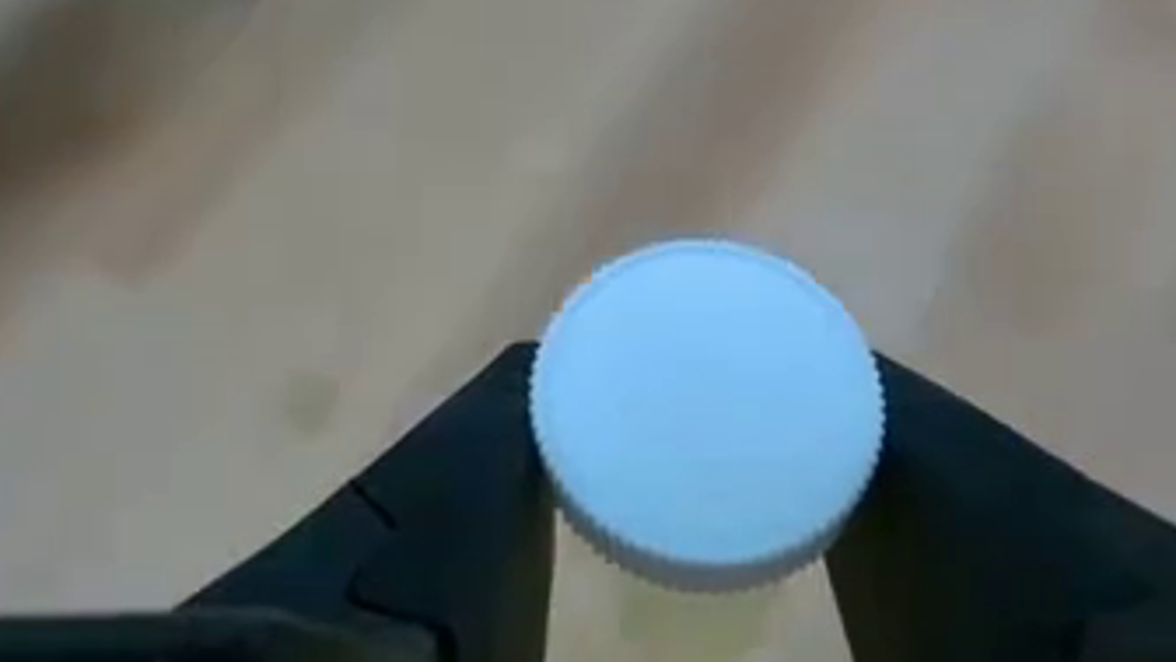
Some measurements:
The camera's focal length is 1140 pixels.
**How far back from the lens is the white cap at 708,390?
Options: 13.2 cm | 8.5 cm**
8.5 cm

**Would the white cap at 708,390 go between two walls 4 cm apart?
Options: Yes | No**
Yes

